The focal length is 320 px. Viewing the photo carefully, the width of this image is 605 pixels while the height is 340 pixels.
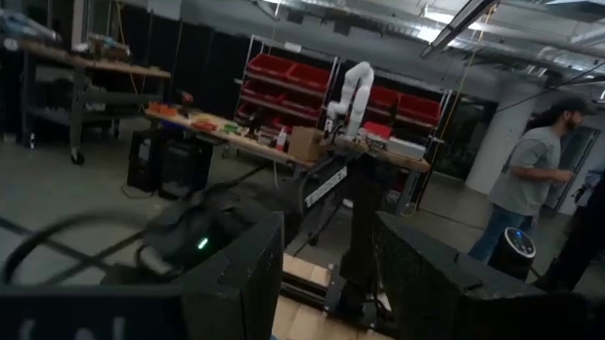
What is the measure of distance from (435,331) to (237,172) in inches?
168.34

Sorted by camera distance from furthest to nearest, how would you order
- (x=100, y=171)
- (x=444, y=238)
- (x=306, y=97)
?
(x=306, y=97) → (x=444, y=238) → (x=100, y=171)

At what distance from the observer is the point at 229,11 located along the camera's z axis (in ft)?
16.461

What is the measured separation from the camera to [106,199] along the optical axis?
8.671 ft

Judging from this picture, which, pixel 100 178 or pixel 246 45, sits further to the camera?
pixel 246 45

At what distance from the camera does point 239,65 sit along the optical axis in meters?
4.721

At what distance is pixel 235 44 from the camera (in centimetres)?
471.6

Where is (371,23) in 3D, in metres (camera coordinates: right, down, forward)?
(1.067, -2.245, 4.858)

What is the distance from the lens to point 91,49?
11.495 ft

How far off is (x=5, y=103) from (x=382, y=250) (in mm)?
4311

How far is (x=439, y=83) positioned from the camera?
5.018 metres

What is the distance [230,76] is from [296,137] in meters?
2.405

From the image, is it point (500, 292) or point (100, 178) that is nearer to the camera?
point (500, 292)

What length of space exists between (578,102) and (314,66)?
315.8cm

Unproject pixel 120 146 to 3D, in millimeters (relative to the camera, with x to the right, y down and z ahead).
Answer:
(-2268, -299, 3946)

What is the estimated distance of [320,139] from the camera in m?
2.849

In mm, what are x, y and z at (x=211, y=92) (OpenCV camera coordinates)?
(-1350, -1154, 4720)

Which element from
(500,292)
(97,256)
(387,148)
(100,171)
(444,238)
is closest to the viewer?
(500,292)

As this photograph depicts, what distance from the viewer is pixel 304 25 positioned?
4994 mm

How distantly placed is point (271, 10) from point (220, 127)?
2.783m

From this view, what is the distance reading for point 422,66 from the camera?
498.2cm

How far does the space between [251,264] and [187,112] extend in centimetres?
360.0

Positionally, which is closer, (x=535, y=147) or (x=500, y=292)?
(x=500, y=292)
